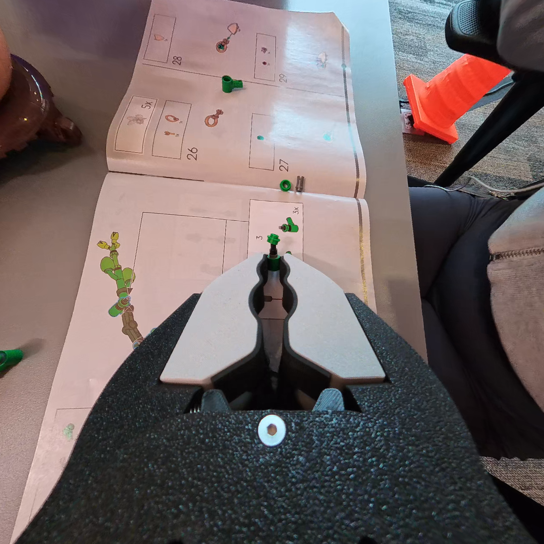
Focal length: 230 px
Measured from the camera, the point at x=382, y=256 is 6.2 in away.
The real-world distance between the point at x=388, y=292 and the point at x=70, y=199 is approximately 8.2 in.
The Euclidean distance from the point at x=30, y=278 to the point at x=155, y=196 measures 3.2 in.
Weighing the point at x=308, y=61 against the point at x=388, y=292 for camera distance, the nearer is the point at x=388, y=292.
